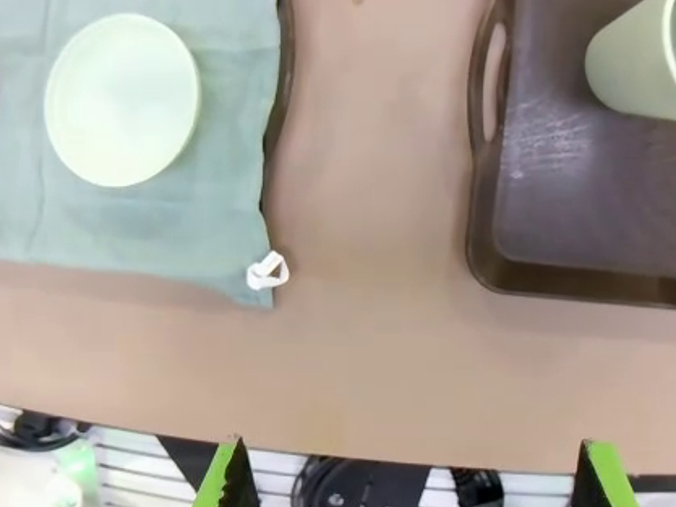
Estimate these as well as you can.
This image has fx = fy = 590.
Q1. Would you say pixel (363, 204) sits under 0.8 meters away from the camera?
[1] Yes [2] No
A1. [1]

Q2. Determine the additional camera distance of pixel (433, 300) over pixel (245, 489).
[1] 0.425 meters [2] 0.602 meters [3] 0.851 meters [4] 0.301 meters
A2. [4]

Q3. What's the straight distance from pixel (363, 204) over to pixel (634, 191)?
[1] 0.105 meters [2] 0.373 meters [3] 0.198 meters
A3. [3]

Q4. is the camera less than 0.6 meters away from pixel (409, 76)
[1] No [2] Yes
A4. [2]

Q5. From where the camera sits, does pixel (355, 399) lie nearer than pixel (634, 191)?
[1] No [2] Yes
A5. [1]

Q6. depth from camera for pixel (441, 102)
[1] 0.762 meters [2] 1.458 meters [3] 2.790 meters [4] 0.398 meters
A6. [4]

